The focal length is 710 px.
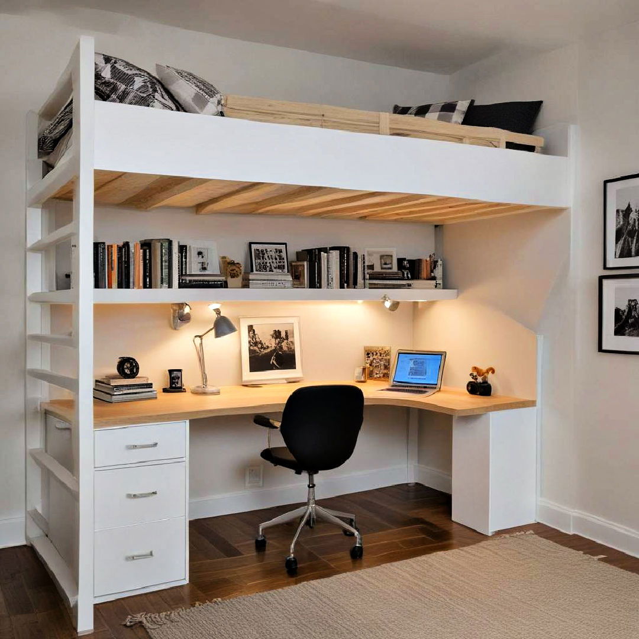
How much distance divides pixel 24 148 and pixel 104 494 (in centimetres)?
183

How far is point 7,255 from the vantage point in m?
3.61

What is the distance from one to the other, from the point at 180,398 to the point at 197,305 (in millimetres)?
645

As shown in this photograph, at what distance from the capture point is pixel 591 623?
9.25ft

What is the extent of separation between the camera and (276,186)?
309cm

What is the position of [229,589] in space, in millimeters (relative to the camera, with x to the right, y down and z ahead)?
(-396, 1190, 3150)

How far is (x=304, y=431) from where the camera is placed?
3412 mm

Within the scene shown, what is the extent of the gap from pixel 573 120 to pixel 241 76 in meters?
1.87

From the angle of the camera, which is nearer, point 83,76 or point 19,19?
point 83,76

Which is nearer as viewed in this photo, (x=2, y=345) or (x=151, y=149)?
(x=151, y=149)

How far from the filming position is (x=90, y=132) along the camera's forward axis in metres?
2.63

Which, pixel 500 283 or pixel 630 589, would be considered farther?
pixel 500 283

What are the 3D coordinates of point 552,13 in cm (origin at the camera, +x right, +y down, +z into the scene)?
(114, -150, 350)

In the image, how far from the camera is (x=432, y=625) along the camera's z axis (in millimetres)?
2801

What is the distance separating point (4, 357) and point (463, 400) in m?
2.45

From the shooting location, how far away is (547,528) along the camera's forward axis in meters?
3.96

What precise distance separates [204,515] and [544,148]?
9.33ft

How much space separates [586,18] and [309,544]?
299 centimetres

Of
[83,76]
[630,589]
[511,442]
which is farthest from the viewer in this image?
[511,442]

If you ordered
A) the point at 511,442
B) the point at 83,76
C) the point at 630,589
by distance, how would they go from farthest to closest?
the point at 511,442, the point at 630,589, the point at 83,76

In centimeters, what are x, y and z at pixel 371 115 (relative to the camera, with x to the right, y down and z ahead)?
(24, -94, 327)

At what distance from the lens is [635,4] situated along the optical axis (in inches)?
132

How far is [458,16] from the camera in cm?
361
